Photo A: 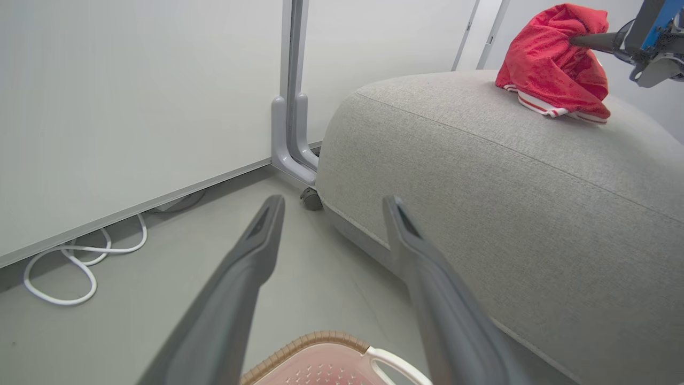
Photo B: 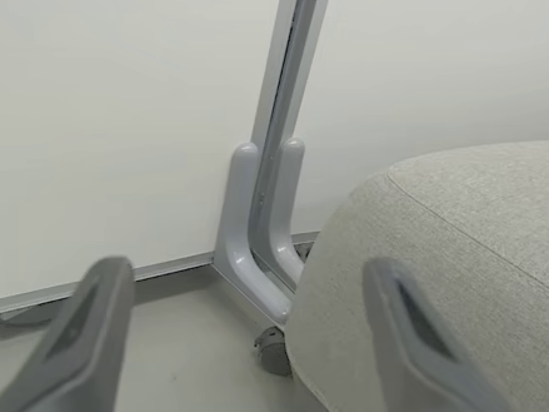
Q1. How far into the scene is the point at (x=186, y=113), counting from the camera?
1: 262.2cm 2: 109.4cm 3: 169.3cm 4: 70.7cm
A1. 4

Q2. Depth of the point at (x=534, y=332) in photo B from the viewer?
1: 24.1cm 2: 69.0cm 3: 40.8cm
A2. 3

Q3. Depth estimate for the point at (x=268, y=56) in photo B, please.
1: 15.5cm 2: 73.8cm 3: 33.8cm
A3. 2

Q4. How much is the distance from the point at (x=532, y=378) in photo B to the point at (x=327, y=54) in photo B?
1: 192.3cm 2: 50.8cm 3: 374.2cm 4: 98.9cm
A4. 2

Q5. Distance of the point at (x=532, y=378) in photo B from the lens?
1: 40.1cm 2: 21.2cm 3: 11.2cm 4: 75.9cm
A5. 1

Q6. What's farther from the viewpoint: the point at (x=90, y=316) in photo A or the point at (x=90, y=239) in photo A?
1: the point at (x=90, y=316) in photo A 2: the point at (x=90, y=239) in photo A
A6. 2

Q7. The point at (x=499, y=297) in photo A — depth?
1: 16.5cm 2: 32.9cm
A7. 2

